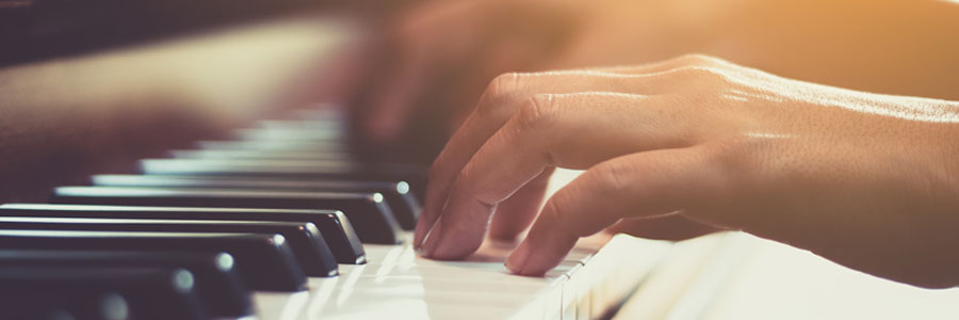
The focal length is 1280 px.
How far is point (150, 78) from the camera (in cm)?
40.2
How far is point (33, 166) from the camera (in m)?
0.338
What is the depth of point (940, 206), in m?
0.330
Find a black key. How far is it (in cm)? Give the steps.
Location: (348, 203)
Edge pixels: (58, 190), (393, 219)
Apparent span = √((393 − 58)² + (219 − 190)²) = 336 px
True span ≈ 9.2 cm
Depth = focal length × true span ÷ apparent span = 1280 × 9.2 ÷ 336 = 35.0 cm
